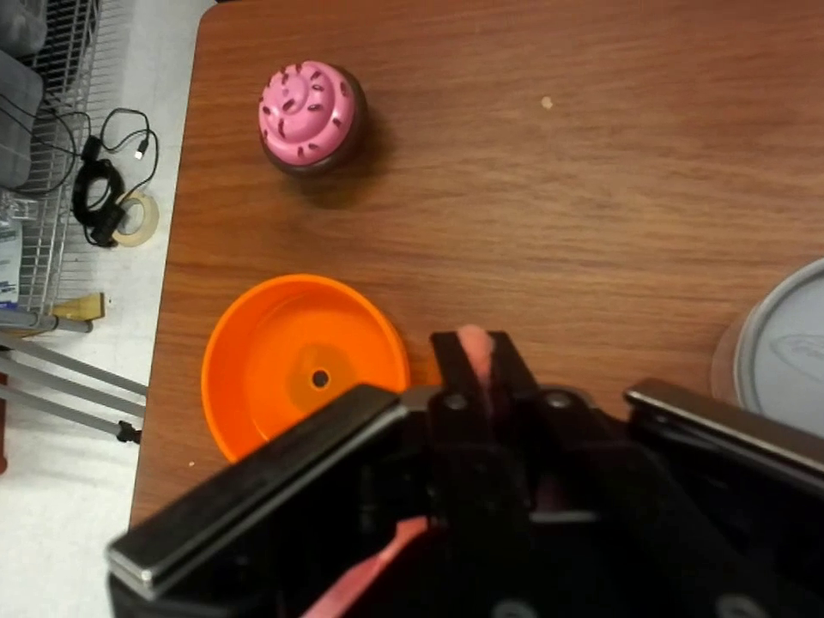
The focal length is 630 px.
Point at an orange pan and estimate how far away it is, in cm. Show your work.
Pixel: (284, 343)
Endpoints: (201, 392), (384, 314)
Span in pixels = √((384 - 201)² + (392 - 314)²) = 199 px
True span ≈ 8.5 cm
Distance from the camera = focal length · true span / span in pixels = 630 · 8.5 / 199 = 26.9 cm
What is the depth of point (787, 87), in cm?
23.3
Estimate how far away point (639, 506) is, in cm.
9.0
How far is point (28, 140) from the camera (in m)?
1.254
